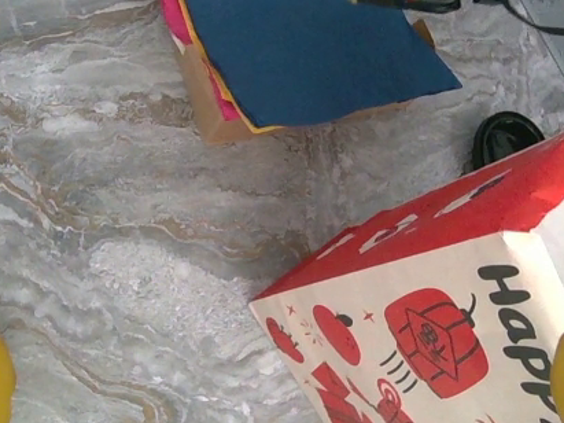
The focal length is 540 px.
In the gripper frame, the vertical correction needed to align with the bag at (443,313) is 7 cm down.
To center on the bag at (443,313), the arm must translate right.
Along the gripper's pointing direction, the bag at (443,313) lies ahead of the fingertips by 9 cm.
